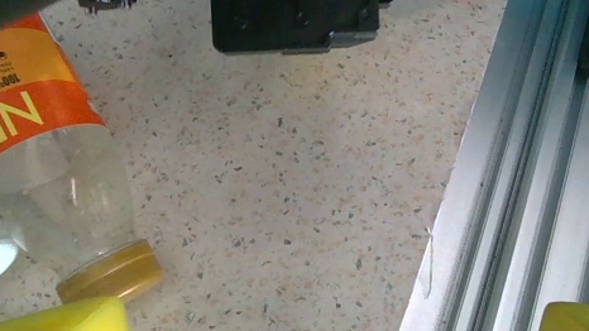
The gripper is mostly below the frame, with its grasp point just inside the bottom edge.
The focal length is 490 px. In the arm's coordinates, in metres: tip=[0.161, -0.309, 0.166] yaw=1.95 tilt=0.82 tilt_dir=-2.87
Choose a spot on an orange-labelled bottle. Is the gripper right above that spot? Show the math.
Orange-labelled bottle: pixel (28, 161)
Spot straight below the gripper: (295, 325)
Gap right in the picture ≈ -0.112 m
Gap up in the picture ≈ 0.062 m
Picture right, in the arm's axes = (cos(yaw), sin(yaw)) = (cos(1.95), sin(1.95)) = (-0.370, 0.929)
Picture up, in the arm's axes = (-sin(yaw), cos(yaw)) = (-0.929, -0.370)
Move = gap right · picture right + gap up · picture up = -0.112 · (-0.370, 0.929) + 0.062 · (-0.929, -0.370) = (-0.016, -0.127) m
Target = tip + move = (0.161, -0.309) + (-0.016, -0.127) = (0.145, -0.436) m
Distance to move = √((-0.016)² + (-0.127)²) = 0.128 m
Lined up (within 0.02 m)? 0.128 ≥ 0.02, so no
